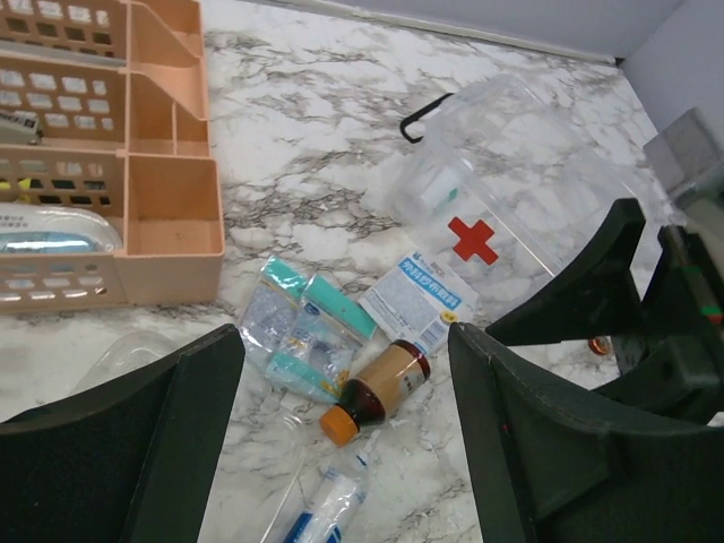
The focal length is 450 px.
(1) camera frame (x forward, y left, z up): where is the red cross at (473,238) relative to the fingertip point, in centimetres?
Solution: 27.3, -10.9, 5.6
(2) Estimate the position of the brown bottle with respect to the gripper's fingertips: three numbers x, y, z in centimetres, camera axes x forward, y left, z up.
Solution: 19.7, -1.3, -7.4
